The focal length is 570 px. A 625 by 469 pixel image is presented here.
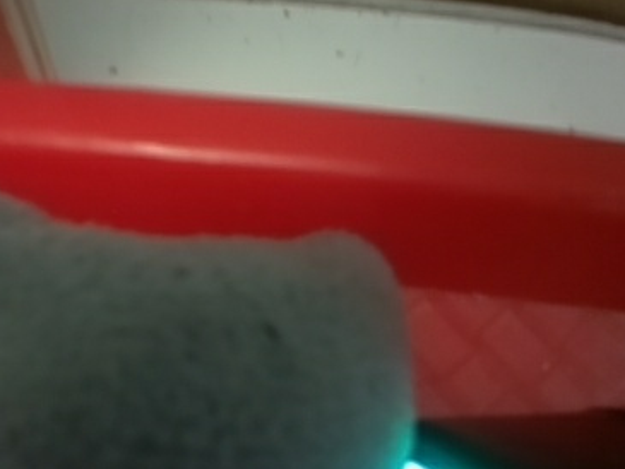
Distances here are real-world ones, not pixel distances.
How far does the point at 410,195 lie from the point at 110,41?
0.064m

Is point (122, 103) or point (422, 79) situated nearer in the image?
point (122, 103)

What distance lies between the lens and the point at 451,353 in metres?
0.091

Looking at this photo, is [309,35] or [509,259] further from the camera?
[309,35]

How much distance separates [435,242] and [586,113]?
52 millimetres

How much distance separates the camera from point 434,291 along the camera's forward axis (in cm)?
9.5

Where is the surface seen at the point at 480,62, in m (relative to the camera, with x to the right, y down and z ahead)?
(0.032, -0.033, 0.120)

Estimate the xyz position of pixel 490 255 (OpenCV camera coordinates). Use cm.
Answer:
(2.6, 0.3, 9.0)

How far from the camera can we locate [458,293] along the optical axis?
0.095 metres

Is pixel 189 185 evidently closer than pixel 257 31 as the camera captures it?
Yes

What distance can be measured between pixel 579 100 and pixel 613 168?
41mm

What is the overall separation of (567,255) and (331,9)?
2.55 inches

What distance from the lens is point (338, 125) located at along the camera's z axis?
0.081 meters

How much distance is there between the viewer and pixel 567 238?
3.45 inches

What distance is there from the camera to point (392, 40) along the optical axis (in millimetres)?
118

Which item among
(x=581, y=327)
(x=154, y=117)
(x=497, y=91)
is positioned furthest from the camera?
(x=497, y=91)

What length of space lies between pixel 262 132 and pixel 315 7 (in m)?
0.051

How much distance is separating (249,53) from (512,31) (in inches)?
2.11

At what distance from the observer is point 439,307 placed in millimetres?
94

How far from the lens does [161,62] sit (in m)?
0.106

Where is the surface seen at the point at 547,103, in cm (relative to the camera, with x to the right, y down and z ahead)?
(4.4, -2.5, 11.9)

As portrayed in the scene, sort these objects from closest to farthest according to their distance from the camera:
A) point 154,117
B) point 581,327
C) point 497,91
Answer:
point 154,117, point 581,327, point 497,91

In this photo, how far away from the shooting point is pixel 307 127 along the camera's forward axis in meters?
0.080
